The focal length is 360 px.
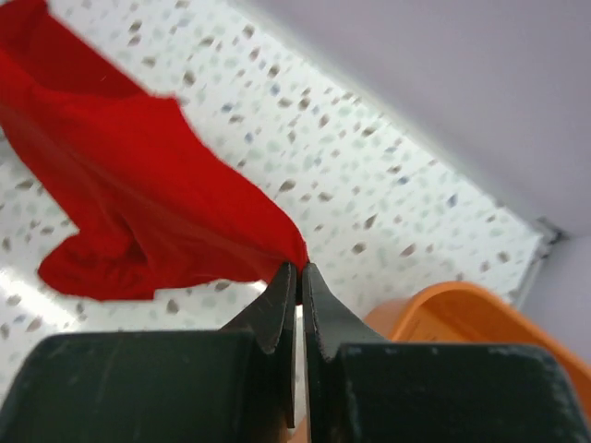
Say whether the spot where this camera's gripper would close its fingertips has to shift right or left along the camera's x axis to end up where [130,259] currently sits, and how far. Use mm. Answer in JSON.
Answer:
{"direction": "left", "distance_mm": 211}

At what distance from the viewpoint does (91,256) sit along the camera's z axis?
0.447 m

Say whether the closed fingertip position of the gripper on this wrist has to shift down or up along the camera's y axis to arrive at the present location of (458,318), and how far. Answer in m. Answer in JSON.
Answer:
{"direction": "down", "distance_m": 0.105}

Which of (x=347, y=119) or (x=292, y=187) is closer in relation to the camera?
(x=292, y=187)

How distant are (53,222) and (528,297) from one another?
715 mm

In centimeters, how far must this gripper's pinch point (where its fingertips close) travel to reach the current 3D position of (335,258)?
38.7

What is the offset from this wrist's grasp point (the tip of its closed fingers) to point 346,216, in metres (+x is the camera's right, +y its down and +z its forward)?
(0.067, -0.034, 0.398)

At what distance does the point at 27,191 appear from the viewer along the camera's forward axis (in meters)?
0.467

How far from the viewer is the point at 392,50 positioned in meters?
0.522

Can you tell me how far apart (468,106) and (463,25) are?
0.126 meters

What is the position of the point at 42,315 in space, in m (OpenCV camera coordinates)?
(-0.323, 0.109, 0.444)

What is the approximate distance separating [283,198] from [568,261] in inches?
19.39

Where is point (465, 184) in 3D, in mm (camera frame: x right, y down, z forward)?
(270, -72, 600)

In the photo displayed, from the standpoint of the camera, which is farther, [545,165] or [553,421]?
[545,165]

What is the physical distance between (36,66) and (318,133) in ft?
1.331

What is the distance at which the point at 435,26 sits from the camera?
0.453 metres

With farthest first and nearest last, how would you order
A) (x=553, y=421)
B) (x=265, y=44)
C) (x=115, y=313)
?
(x=265, y=44) → (x=115, y=313) → (x=553, y=421)

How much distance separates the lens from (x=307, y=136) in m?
0.561

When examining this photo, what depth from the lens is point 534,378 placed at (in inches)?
1.23

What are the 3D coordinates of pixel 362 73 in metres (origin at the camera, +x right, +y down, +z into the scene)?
(0.097, -0.251, 0.590)

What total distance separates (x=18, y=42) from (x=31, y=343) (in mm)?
409

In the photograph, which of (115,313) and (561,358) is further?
(115,313)

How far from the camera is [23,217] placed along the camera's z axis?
0.461 m

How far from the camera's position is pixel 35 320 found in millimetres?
442

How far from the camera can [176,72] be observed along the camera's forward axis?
0.538 metres

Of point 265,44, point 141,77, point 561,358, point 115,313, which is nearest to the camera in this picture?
point 561,358

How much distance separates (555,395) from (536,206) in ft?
2.287
